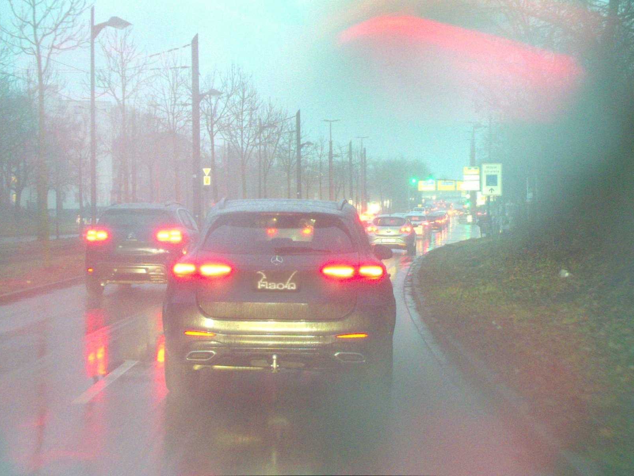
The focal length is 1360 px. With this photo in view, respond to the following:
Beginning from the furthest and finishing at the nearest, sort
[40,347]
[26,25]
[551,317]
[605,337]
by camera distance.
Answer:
[26,25] > [551,317] > [605,337] > [40,347]

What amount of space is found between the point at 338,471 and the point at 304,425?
1.35 feet

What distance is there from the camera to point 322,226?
10.0 metres

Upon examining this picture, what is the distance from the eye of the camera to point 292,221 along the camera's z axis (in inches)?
396

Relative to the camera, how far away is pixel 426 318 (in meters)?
9.95

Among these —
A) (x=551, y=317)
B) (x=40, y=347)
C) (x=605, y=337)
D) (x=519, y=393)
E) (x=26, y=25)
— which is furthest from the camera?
(x=26, y=25)

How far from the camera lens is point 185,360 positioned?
9.96 m

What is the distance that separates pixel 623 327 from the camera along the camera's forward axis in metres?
14.0

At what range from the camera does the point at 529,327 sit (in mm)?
15637

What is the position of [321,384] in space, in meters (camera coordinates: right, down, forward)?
(0.03, 1.07, 9.99)

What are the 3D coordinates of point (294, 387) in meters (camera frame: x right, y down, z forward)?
(-0.17, 1.09, 9.97)

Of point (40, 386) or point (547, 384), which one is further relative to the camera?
point (547, 384)

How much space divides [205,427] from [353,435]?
3.53 feet

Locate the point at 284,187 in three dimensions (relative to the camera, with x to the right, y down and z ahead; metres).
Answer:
(-0.24, -0.37, 10.04)

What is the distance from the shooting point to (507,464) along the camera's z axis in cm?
973

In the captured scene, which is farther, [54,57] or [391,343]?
[54,57]

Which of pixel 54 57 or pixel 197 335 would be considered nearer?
pixel 197 335

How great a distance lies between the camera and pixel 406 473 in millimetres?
9876

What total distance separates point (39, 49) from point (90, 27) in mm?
1701

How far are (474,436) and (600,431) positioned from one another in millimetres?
1509

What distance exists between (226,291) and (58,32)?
2112 centimetres

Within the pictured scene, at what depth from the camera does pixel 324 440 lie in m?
9.90

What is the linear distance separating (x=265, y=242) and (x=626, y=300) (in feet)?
23.6
